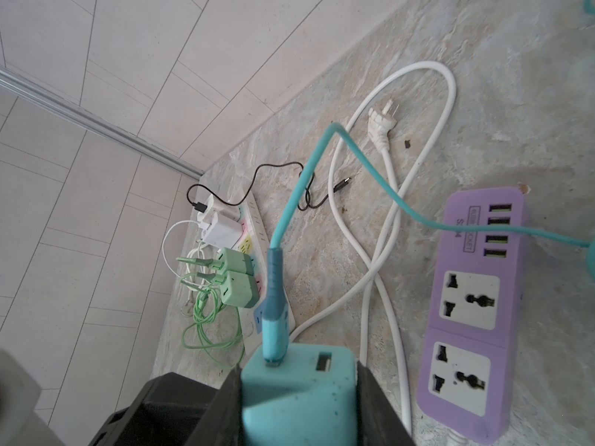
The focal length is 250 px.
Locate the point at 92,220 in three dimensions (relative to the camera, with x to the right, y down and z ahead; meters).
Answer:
(-0.549, -0.005, 0.685)

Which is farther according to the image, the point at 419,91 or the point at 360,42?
the point at 360,42

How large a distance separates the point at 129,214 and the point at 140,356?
1.248 feet

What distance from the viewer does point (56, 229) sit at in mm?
635

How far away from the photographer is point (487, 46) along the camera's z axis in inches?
10.22

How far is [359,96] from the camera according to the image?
0.38 meters

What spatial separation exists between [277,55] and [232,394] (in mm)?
548

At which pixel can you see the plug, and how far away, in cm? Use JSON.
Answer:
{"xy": [297, 398], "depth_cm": 7.3}

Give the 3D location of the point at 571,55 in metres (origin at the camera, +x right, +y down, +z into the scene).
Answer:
(0.217, -0.124, 0.205)

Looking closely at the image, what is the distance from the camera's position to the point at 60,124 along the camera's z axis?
0.69 metres

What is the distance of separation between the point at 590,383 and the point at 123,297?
0.86 metres

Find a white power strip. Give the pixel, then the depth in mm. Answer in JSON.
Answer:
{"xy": [255, 228], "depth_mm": 428}

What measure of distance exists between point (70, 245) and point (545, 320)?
886 millimetres

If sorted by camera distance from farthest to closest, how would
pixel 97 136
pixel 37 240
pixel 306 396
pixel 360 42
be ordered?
pixel 97 136
pixel 37 240
pixel 360 42
pixel 306 396

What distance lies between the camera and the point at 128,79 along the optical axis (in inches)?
23.34

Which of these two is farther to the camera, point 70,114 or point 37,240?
point 70,114

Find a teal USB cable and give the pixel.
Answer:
(278, 278)

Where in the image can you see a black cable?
(283,165)

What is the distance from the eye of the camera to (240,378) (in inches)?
3.28

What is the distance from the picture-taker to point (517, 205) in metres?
0.17

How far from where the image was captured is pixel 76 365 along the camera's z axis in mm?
600
